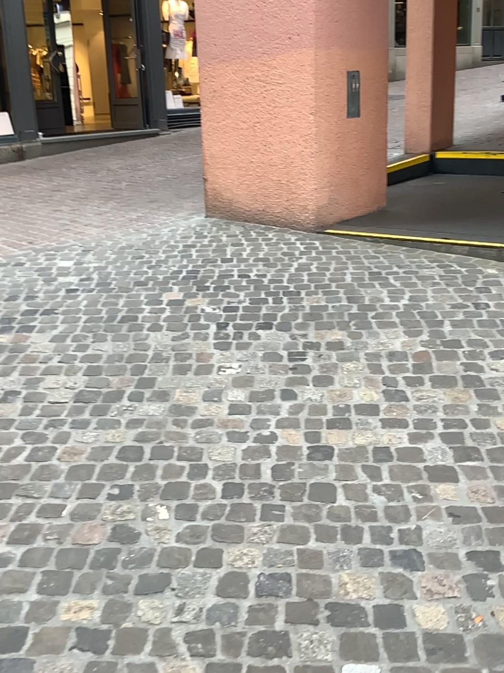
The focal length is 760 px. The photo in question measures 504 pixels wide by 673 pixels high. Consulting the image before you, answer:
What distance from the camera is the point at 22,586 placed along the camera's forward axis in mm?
2117

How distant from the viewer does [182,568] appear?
216 centimetres

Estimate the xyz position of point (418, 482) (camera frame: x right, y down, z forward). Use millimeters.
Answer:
(527, 463, 2474)

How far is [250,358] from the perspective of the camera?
334 centimetres

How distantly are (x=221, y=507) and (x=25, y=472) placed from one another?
723mm

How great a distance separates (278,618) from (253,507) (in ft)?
1.51

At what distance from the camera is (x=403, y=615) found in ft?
6.46

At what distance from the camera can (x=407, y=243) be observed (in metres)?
4.73

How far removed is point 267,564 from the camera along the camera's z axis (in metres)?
2.16

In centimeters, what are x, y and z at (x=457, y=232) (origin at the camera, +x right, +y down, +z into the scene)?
(129, -65, 481)

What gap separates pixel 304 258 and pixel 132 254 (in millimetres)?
1116

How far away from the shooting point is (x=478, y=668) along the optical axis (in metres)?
1.82

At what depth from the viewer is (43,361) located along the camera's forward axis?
340cm

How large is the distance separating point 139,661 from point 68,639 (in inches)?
8.0

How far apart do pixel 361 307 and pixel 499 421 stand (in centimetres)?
117

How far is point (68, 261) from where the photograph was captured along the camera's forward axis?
15.6 feet

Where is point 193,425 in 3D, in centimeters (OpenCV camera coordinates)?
(-22, 33, 285)
